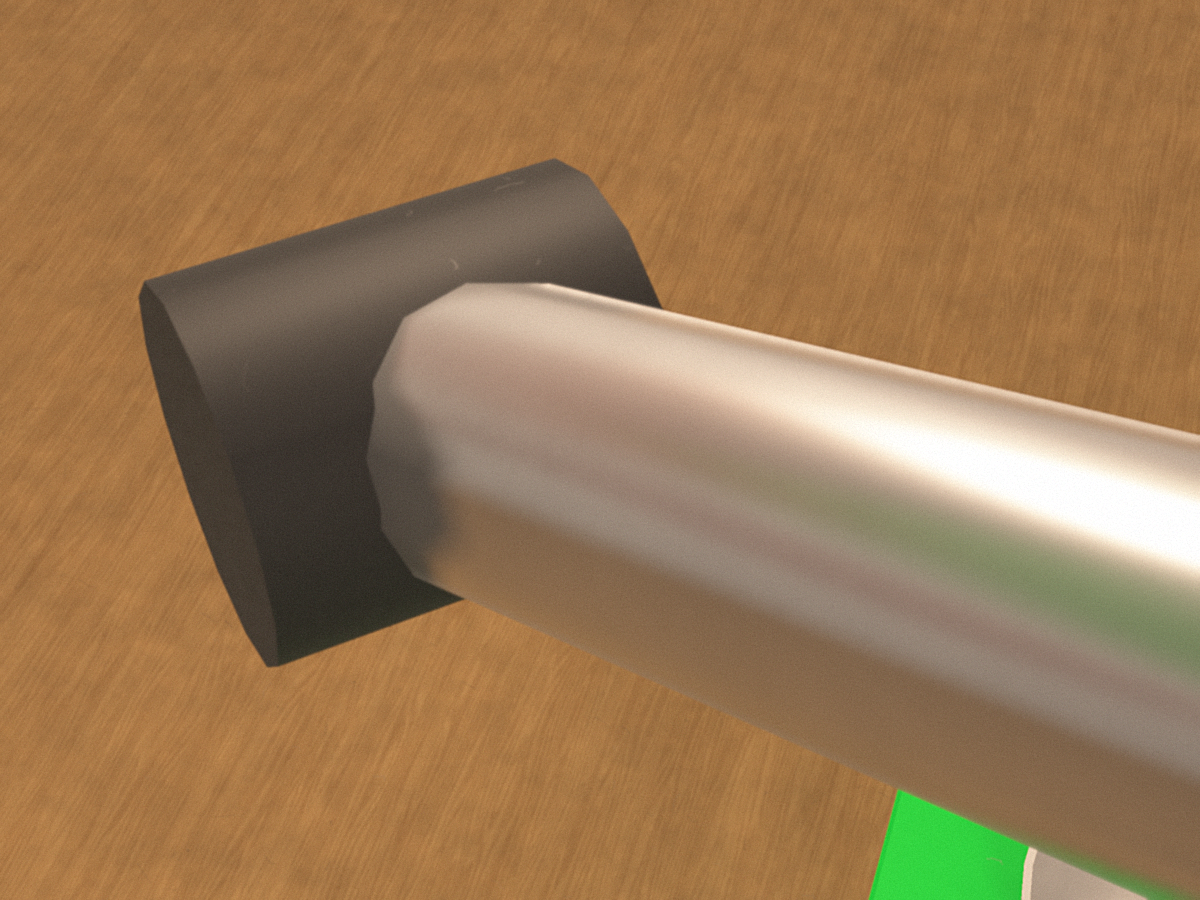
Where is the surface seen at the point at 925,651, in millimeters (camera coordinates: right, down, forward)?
(44, 27, 285)

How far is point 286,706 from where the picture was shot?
72.46 inches

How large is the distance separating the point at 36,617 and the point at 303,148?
27.22 inches

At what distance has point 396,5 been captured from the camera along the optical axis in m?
2.545

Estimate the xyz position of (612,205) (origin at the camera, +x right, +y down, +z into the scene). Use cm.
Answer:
(1.4, -26.7, 229.6)

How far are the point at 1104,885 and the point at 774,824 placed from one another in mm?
966

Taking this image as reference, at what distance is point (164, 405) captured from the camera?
1.471 feet

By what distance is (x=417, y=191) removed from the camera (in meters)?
2.310

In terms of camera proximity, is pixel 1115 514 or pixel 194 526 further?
pixel 194 526

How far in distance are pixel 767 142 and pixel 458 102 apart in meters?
0.359

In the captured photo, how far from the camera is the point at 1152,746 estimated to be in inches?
10.12

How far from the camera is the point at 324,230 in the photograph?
0.421m

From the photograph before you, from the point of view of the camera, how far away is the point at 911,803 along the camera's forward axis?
0.854m

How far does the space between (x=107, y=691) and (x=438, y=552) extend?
1.537 m

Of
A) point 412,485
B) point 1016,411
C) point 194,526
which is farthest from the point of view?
point 194,526

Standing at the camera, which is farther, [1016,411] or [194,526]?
[194,526]

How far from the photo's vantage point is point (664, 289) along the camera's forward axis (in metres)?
2.205

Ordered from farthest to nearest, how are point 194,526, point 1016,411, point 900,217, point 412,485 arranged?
point 900,217, point 194,526, point 412,485, point 1016,411

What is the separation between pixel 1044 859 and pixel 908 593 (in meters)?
0.520

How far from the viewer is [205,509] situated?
440 mm

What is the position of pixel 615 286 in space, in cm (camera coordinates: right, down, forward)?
(0.3, -3.2, 40.7)

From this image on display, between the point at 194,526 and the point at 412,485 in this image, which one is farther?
the point at 194,526

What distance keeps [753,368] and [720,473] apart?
23mm
